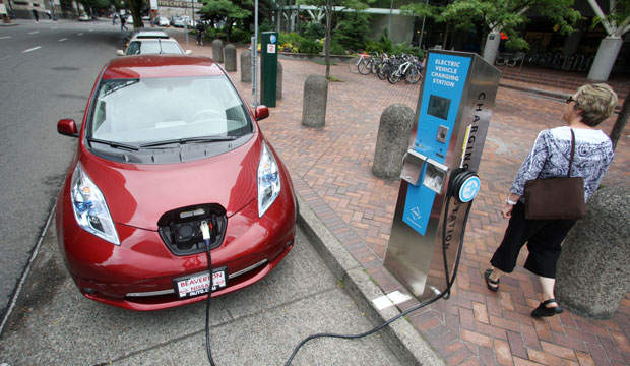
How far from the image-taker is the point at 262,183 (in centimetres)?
280

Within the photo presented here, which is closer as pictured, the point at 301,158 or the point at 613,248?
the point at 613,248

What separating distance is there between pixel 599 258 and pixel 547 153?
91 centimetres

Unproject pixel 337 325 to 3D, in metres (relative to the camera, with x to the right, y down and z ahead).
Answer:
(0.17, 1.09, 2.61)

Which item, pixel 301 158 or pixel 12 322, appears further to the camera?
pixel 301 158

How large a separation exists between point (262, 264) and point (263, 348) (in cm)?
58

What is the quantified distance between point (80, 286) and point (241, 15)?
2521 cm

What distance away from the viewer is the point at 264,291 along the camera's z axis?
2893 millimetres

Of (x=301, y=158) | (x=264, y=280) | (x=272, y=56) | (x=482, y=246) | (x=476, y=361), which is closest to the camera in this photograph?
(x=476, y=361)

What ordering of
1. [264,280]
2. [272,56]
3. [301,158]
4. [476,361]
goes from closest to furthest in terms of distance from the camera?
[476,361], [264,280], [301,158], [272,56]

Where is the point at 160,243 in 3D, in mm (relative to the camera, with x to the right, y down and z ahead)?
(-1020, 398, 2246)

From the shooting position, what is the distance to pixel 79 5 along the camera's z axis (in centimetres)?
7638

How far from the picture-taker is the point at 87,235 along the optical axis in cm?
226

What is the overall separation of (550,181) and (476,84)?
90 centimetres

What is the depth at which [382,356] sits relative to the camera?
2398 millimetres

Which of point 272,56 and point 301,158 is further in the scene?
point 272,56

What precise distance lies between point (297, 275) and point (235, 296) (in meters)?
0.59

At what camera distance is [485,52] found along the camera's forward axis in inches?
774

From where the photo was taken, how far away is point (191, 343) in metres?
2.39

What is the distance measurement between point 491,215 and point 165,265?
12.2 ft

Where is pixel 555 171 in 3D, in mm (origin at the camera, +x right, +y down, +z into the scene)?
(1638, -80, 2326)

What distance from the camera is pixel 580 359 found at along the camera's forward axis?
231 cm

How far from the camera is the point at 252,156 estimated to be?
2.95 meters
